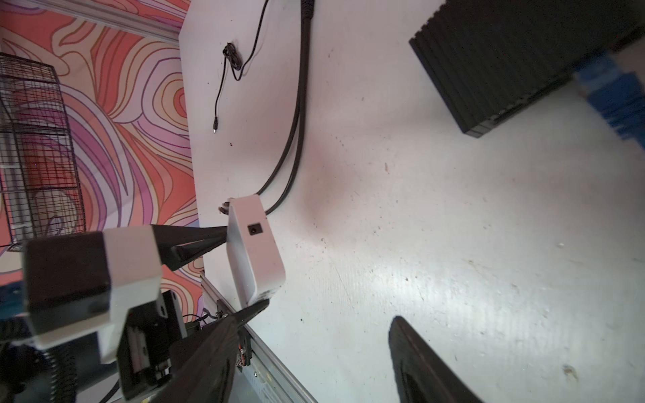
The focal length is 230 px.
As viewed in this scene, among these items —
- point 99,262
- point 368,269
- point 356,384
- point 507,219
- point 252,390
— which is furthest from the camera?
point 252,390

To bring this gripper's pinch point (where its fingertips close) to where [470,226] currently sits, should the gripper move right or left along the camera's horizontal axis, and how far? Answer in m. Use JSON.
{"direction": "right", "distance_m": 0.107}

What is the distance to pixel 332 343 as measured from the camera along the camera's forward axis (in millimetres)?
273

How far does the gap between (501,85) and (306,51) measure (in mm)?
196

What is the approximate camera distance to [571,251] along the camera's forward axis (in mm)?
115

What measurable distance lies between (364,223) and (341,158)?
0.07 metres

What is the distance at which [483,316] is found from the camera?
14.8cm

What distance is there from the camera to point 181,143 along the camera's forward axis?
2.466ft

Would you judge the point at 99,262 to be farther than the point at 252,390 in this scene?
No

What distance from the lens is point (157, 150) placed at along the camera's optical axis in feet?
2.33

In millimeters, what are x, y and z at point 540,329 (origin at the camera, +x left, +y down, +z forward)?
(-130, 67, 127)

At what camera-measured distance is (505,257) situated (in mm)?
136

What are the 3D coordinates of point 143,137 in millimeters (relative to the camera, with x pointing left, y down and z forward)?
(506, -182, 688)

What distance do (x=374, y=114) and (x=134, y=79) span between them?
79.0 centimetres

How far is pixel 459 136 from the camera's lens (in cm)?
14.8

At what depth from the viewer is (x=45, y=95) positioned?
542 mm

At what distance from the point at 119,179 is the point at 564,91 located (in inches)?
34.31

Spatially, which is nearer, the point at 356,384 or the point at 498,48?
the point at 498,48

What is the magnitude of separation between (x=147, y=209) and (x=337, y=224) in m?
0.70

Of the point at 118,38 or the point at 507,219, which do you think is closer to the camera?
the point at 507,219

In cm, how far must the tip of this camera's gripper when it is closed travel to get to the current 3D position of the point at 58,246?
11.2

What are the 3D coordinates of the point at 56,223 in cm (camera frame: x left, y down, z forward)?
(63.7, 5.3, 56.8)

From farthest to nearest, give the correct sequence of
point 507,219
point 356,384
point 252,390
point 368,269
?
point 252,390 > point 356,384 > point 368,269 > point 507,219

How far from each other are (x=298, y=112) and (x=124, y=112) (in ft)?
2.19

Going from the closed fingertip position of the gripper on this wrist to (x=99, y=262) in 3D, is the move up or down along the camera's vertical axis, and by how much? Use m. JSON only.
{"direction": "up", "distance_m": 0.024}

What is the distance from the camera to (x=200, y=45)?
531 millimetres

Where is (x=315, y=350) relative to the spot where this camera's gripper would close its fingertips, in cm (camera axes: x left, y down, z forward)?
(-1.0, 13.7, 20.7)
